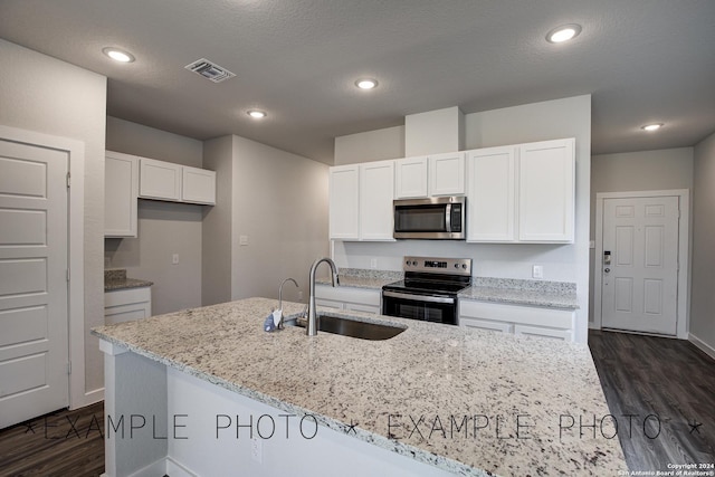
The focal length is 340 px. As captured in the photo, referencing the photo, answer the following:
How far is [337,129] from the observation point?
13.2ft

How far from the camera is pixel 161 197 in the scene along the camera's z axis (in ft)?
12.3

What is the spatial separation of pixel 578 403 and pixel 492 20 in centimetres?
203

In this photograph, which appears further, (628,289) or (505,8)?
(628,289)

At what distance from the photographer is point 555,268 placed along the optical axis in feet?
10.2

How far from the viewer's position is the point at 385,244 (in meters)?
3.99

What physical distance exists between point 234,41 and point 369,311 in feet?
8.11

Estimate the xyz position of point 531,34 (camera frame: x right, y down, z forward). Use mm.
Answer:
(1078, -1268, 2131)

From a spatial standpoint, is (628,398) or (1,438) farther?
(628,398)

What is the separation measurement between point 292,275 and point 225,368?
13.1 feet

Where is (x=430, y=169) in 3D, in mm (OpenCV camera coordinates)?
(703, -665, 3299)

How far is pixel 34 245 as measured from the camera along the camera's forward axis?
245cm

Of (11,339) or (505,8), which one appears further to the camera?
(11,339)

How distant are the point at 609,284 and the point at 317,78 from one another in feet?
16.7

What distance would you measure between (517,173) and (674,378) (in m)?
2.65

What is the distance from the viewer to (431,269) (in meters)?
3.64

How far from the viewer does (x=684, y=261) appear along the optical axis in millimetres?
4668

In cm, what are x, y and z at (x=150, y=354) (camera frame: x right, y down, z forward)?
(-87, 49, 143)

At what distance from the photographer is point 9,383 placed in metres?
2.36

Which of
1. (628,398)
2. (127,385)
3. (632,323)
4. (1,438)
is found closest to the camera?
(127,385)

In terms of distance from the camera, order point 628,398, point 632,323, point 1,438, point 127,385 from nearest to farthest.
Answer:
point 127,385 < point 1,438 < point 628,398 < point 632,323

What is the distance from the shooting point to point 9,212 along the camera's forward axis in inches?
92.7

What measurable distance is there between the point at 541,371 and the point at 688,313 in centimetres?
519
